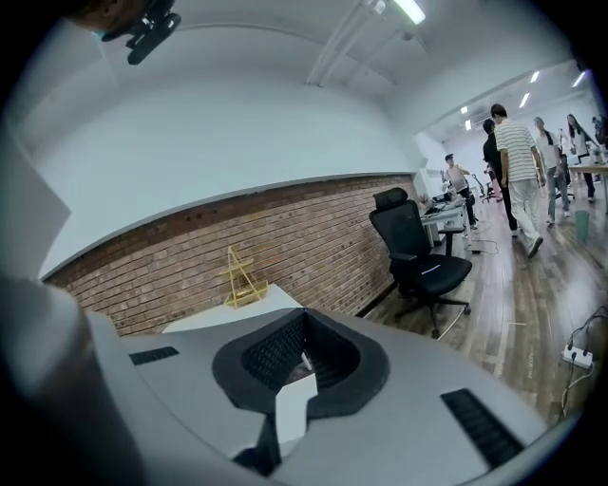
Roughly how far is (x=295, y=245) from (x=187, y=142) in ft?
3.699

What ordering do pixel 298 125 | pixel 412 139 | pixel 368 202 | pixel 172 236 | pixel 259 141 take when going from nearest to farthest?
pixel 172 236, pixel 259 141, pixel 298 125, pixel 368 202, pixel 412 139

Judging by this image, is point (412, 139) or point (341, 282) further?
point (412, 139)

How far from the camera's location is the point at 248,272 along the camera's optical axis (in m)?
0.963

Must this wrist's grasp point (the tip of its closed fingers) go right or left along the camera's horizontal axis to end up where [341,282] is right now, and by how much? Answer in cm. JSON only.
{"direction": "right", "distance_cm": 33.9}

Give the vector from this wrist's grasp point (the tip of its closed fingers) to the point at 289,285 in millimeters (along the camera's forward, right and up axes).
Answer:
(970, -119, -306)

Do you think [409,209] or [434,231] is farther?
[434,231]

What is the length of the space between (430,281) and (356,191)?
112.9 cm

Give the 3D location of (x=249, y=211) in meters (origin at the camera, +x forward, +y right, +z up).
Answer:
(1.015, -0.416, 0.205)

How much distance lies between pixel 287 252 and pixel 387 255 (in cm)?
123.8

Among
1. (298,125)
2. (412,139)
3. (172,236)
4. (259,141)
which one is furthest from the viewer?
(412,139)

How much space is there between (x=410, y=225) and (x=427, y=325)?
0.886 metres

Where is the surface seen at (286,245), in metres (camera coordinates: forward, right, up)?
(1.105, -0.149, -0.051)

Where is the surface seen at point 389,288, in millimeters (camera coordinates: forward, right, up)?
(1561, 1030, -603)

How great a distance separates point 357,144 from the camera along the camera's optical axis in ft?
4.704

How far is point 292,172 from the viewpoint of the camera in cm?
104.6

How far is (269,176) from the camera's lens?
3.172 feet

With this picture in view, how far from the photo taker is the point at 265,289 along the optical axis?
75.5 cm

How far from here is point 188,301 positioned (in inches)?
30.18

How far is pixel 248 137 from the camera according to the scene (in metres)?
0.923

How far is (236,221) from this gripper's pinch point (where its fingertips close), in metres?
1.008

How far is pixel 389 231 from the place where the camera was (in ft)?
3.847

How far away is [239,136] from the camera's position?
89.5 cm

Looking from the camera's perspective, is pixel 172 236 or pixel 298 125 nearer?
pixel 172 236

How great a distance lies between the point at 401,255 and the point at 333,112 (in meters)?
1.708

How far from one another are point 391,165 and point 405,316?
1.871 metres

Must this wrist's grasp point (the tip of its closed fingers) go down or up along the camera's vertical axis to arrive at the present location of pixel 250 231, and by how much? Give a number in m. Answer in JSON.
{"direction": "up", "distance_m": 0.109}
